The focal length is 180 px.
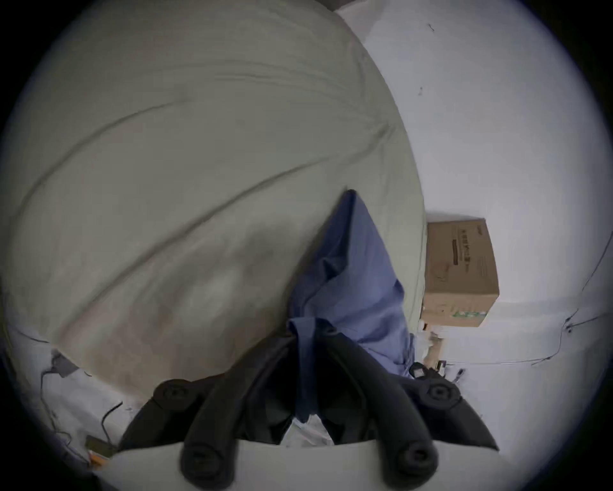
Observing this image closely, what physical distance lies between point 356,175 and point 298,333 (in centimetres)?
18.4

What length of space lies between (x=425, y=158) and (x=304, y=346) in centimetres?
120.2

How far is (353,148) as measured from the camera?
198 millimetres

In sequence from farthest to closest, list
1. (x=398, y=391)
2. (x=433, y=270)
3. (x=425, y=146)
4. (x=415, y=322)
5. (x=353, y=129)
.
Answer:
(x=433, y=270)
(x=425, y=146)
(x=415, y=322)
(x=353, y=129)
(x=398, y=391)

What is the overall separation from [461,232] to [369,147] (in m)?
1.23

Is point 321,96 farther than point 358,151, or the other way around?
point 358,151

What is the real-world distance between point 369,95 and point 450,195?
1.04 meters

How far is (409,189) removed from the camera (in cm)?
51.3

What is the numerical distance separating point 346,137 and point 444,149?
1.03 m

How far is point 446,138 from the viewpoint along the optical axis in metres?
0.69

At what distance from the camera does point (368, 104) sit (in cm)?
27.7

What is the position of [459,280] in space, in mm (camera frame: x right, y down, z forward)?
(885, 200, 801)

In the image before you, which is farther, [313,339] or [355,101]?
[355,101]

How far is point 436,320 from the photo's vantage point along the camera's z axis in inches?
41.31

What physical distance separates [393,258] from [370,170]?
17.5 cm

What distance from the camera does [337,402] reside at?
0.06 m

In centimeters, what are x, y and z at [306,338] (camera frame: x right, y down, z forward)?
(0.0, 4.7, 8.5)

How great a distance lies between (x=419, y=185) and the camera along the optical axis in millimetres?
866

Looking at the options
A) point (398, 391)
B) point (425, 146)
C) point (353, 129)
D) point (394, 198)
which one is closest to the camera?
point (398, 391)

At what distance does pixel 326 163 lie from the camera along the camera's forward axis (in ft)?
0.51

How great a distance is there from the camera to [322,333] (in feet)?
0.28

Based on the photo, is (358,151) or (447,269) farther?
(447,269)

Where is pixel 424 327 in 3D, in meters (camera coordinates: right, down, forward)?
(0.949, 0.657, 1.173)
